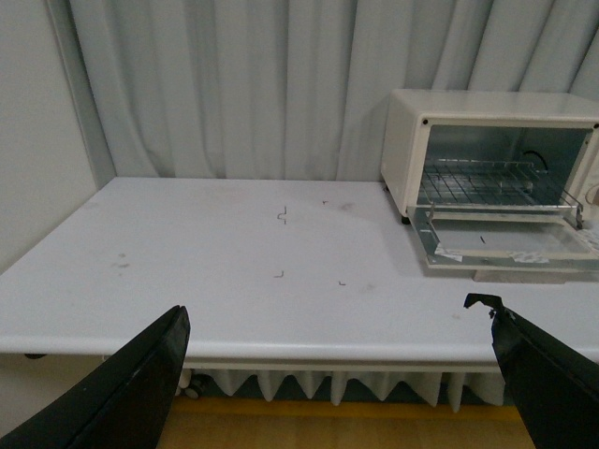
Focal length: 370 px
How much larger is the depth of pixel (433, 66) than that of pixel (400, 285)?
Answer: 7.2 inches.
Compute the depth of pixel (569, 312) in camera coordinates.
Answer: 18.7 inches.
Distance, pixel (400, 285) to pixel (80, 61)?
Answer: 27.5 inches.
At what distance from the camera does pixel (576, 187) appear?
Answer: 23.4 inches.
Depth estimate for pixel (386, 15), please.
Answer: 25.7 inches.
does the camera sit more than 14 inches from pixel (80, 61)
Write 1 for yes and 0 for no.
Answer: 1
